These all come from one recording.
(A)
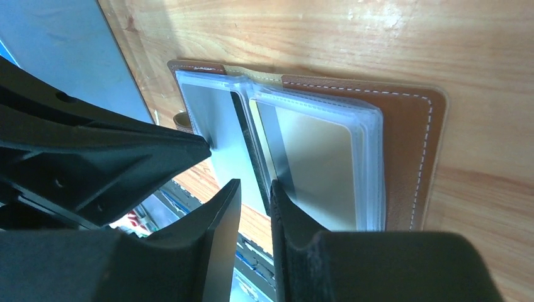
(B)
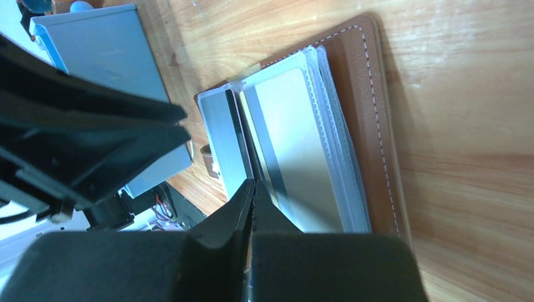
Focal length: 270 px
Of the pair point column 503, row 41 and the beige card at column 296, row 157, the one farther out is the beige card at column 296, row 157.
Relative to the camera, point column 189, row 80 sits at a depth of 215 millimeters.
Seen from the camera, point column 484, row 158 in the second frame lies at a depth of 77 millimeters.
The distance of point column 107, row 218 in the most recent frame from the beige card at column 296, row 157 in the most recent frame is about 492 millimeters.
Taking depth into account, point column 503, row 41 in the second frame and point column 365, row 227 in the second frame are 77 millimeters apart.
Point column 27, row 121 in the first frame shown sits 117 millimeters from the camera.
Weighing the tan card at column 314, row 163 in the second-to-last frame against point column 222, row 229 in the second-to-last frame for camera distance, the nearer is point column 222, row 229 in the second-to-last frame.
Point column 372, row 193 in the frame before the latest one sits 100 millimeters from the camera.
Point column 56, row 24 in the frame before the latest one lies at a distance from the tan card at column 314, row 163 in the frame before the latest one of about 206 millimeters.
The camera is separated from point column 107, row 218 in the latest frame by 490 millimeters.
